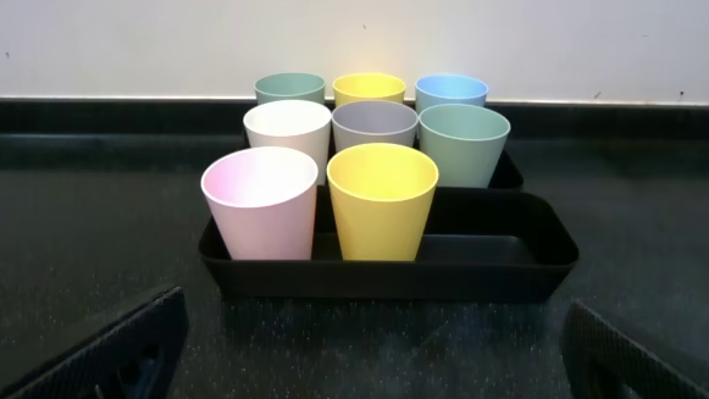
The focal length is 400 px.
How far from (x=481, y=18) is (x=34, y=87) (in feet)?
1.792

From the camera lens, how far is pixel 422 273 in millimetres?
267

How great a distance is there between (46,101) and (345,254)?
45.5 cm

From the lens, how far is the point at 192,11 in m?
0.435

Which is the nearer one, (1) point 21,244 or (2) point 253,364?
(2) point 253,364

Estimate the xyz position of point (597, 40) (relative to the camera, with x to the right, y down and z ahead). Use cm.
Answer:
(27.4, -17.9, 44.0)

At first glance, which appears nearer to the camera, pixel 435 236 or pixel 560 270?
pixel 560 270

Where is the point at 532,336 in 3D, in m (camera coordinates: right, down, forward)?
(0.118, 0.091, 0.262)

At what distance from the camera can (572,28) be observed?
1.419ft

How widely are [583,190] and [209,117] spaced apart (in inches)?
17.29

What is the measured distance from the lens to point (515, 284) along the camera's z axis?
271 millimetres

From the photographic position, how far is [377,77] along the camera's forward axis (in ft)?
1.462

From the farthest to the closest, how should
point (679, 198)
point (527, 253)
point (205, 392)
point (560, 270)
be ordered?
point (679, 198), point (527, 253), point (560, 270), point (205, 392)

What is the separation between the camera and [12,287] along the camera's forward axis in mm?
299

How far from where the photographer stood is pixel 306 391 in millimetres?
230

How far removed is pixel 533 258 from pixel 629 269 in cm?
7.5

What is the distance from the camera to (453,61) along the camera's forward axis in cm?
45.3

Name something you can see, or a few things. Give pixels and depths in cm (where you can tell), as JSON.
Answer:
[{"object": "black tray", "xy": [522, 249], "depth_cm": 32.7}, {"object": "pink cup", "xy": [261, 203]}, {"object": "yellow cup", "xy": [382, 199]}, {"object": "white wall", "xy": [363, 23], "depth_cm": 43.2}]
